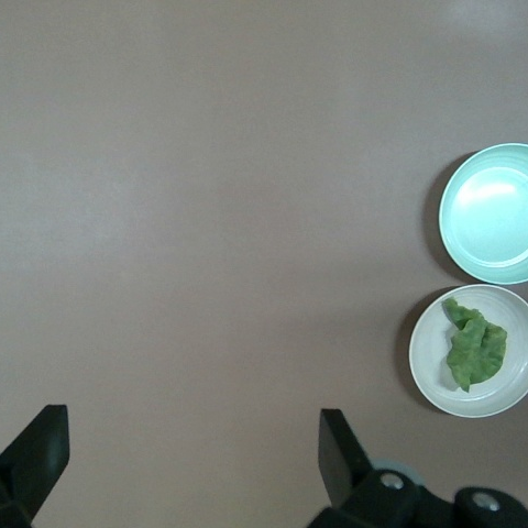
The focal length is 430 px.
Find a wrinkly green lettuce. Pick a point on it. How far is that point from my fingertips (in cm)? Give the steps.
Where the fingertips would meet: at (194, 429), depth ≈ 16.4 cm
Wrinkly green lettuce: at (475, 356), depth ≈ 61.0 cm
Forward = object depth - fingertip depth = 61.0 - 16.4 = 44.6 cm
Right of the fingertips ≈ 37.7 cm
Down from the fingertips ≈ 6.5 cm
Distance = √(forward² + right² + down²) = √(44.6² + 37.7² + 6.5²) = 58.8 cm
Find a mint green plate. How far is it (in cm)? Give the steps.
Position in the image: (505, 204)
Opposite edges: (504, 144), (504, 284)
Span in pixels = 284 - 144 = 140 px
True span ≈ 19.9 cm
Depth = focal length · true span / span in pixels = 430 · 19.9 / 140 = 61.1 cm
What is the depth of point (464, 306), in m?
0.626
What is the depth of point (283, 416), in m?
0.644
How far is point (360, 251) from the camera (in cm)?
62.5
